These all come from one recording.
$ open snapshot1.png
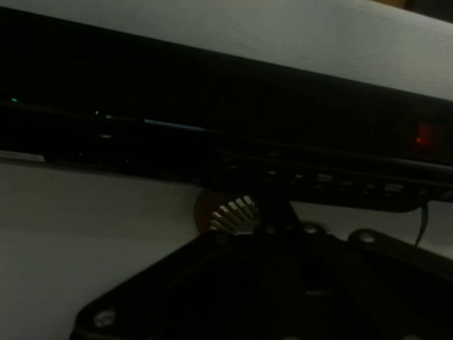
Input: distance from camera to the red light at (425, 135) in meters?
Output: 0.190 metres
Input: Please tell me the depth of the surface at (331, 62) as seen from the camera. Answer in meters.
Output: 0.236 metres
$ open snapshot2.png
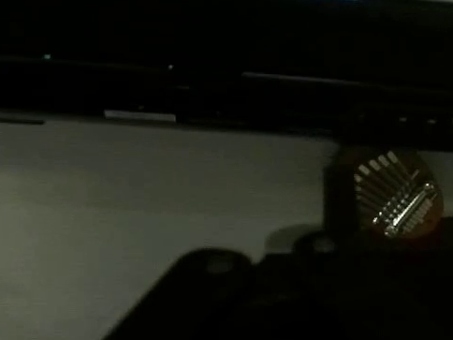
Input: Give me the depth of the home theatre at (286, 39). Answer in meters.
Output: 0.304 metres
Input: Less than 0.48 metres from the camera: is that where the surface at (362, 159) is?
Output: yes
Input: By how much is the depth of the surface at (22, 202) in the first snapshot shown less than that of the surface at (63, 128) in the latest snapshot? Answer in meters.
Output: 0.165 metres
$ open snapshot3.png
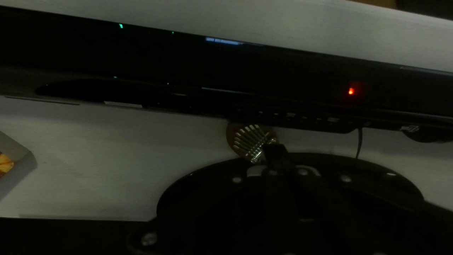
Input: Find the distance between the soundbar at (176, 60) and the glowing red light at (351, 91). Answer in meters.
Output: 0.154 metres
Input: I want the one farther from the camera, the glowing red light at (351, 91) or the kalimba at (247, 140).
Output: the kalimba
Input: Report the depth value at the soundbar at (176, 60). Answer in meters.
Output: 0.217 metres
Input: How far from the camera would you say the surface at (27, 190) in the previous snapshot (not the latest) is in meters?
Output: 0.406 metres
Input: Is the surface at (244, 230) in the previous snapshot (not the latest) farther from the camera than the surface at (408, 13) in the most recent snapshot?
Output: yes
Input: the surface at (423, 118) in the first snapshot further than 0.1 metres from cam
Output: yes
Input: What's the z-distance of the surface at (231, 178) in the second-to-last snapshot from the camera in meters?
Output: 0.402 metres
